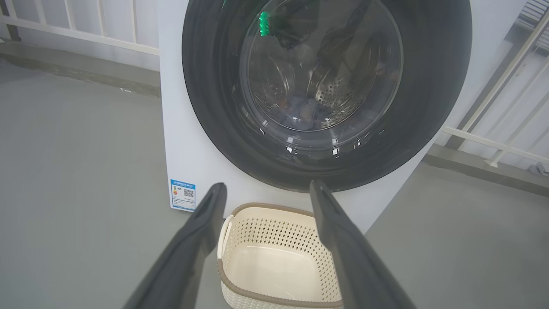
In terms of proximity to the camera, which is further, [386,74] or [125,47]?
[125,47]

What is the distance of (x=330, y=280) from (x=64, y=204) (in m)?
0.674

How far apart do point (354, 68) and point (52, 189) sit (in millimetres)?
800

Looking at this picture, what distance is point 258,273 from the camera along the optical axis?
1.664 feet

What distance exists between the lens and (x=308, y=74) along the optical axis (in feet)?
1.297

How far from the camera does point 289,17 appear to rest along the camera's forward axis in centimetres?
34.4

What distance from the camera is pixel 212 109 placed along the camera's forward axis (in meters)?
0.374

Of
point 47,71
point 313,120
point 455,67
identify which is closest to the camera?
point 455,67

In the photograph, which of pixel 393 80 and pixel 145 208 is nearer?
pixel 393 80

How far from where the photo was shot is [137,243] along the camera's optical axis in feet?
1.574

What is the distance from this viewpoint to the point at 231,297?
34.3cm

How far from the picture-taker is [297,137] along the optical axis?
447mm

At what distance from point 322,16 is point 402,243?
2.427 ft

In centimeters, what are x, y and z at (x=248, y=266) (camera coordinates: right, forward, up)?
(-6.5, 51.4, -29.0)

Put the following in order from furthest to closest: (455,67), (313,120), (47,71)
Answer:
(47,71), (313,120), (455,67)

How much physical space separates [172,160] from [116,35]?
824mm

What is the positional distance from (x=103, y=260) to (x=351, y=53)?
2.134ft

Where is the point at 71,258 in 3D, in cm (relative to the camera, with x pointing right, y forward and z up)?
(-42.6, 41.4, -22.8)

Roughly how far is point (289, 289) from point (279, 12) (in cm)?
56.9

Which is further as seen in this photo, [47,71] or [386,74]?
[47,71]

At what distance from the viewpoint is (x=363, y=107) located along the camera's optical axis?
0.410 meters

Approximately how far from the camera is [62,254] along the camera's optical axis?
41.5 cm

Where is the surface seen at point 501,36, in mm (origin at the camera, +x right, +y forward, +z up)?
(370, 316, 185)
